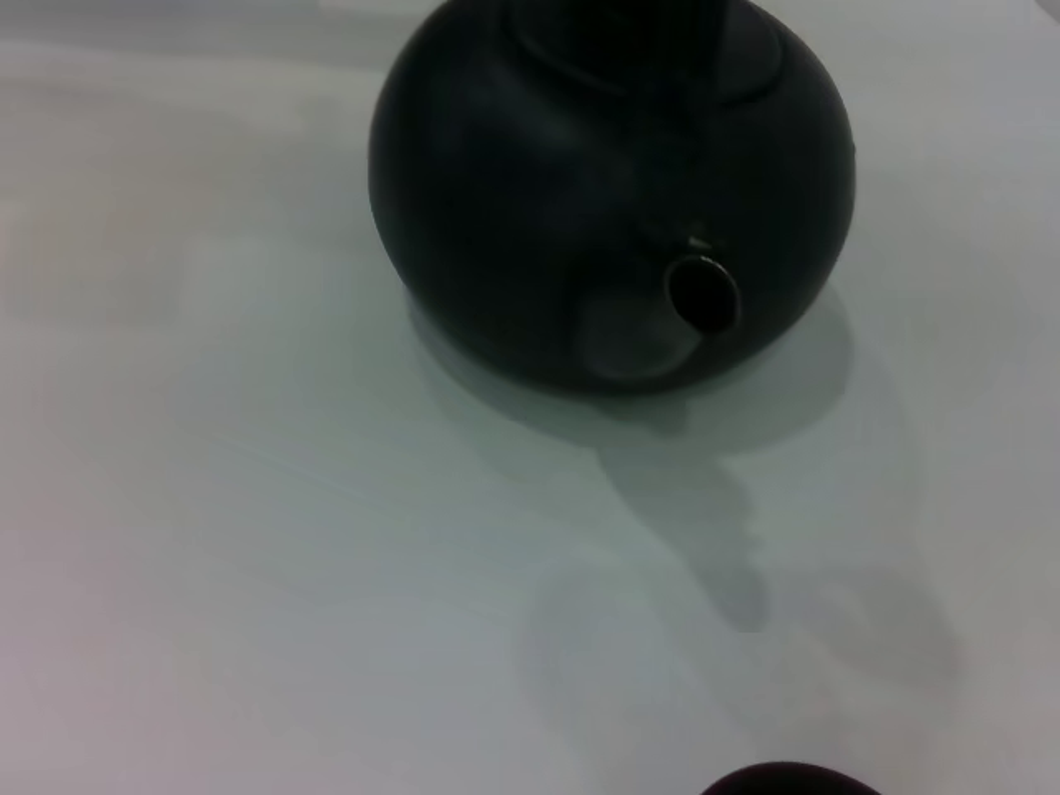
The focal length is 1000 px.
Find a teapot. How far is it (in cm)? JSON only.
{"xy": [613, 181], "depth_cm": 21.1}
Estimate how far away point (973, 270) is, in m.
0.337
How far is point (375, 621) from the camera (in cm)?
21.7
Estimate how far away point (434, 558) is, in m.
0.230
